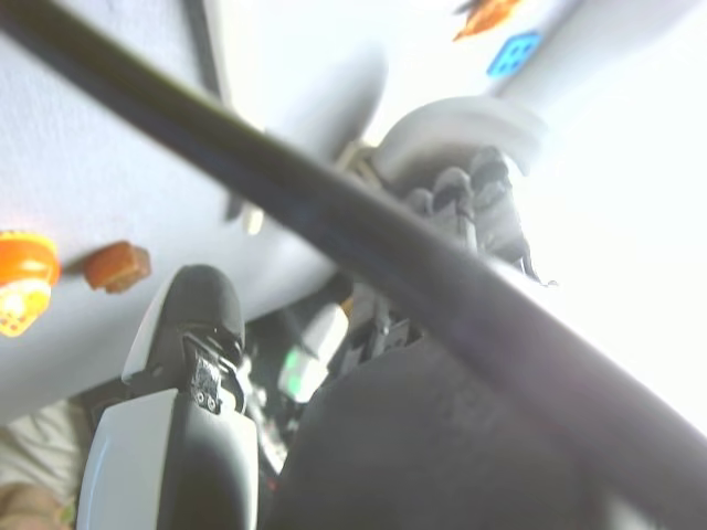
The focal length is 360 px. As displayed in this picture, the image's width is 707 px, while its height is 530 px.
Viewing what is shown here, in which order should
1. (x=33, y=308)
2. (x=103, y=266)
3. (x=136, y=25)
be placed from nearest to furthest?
(x=136, y=25) < (x=33, y=308) < (x=103, y=266)

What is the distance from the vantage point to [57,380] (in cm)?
50.6

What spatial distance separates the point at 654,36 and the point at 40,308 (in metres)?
0.56

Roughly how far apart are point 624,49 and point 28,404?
2.931 feet

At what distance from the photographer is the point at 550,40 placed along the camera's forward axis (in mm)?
379

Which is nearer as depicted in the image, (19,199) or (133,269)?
(19,199)

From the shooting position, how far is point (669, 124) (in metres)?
0.36

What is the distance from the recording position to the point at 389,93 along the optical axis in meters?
0.32

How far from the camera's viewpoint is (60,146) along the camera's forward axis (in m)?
0.19

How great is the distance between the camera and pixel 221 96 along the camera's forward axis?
0.724 feet

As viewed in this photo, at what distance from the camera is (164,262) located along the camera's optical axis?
14.49 inches

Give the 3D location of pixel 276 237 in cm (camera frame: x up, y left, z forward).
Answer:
(4.9, 12.8, 47.1)

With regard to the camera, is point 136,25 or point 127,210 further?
point 127,210

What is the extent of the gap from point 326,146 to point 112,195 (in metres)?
0.18

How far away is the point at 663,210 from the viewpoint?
0.43 m

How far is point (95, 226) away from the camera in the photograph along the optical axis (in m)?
0.27

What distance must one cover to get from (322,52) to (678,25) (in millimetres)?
326

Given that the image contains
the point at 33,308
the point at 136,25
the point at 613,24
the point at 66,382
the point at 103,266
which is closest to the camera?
the point at 136,25

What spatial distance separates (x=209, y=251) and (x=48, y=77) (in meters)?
0.26

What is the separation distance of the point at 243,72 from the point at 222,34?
0.089 feet

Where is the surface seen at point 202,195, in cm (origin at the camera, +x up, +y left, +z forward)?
(6.7, 14.6, 30.5)

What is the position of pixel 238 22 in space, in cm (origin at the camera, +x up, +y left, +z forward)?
(11.8, 6.4, 16.6)

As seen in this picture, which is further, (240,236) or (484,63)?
(240,236)
